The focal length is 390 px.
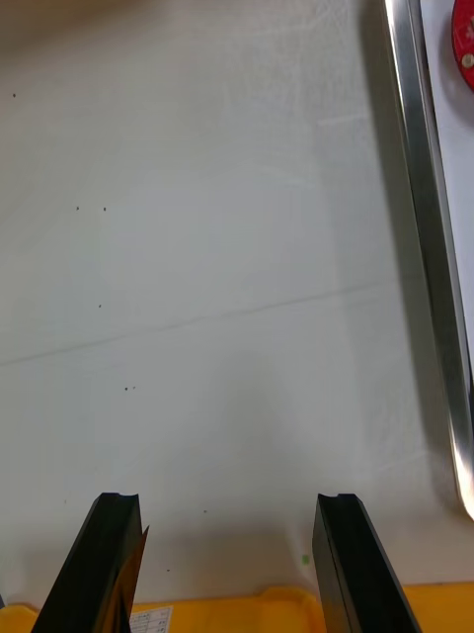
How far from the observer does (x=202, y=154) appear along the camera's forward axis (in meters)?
0.230

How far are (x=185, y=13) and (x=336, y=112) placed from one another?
0.329ft

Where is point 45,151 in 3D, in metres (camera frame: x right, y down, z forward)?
(-0.116, -0.105, 0.246)

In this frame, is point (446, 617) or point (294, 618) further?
point (294, 618)

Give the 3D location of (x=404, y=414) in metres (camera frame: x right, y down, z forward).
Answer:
(0.112, 0.063, 0.246)

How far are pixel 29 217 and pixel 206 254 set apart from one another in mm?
124

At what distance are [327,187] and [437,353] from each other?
0.120 metres

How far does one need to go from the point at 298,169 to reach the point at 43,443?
270mm

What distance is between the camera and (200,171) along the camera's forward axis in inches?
9.16

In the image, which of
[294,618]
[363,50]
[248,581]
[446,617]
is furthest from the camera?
[248,581]

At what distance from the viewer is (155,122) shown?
9.09 inches

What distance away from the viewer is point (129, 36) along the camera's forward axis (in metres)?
0.222

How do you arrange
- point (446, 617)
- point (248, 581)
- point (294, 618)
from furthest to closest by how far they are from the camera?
1. point (248, 581)
2. point (294, 618)
3. point (446, 617)

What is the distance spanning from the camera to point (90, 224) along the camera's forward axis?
252 millimetres

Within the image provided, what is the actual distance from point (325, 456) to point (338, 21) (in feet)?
0.843

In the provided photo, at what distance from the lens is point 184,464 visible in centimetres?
28.0

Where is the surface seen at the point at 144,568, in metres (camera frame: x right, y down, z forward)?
(-0.068, 0.203, 0.311)

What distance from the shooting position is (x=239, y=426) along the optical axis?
26.6cm

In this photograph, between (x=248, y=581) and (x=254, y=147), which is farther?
(x=248, y=581)

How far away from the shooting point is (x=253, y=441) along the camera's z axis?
267 millimetres

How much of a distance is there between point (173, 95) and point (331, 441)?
0.775ft

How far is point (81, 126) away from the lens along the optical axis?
0.783 feet

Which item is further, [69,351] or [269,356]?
[69,351]
